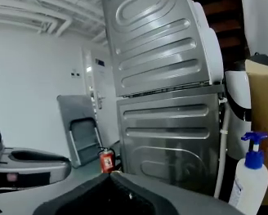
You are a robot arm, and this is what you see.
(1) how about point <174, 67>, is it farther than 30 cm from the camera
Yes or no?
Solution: Yes
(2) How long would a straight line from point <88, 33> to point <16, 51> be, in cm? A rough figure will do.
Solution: 147 cm
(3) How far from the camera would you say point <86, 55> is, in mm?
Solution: 2189 mm
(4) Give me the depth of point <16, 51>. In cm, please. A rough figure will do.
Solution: 115 cm
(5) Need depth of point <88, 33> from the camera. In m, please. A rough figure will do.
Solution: 2.24 m
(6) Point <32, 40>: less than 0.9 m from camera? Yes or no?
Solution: No
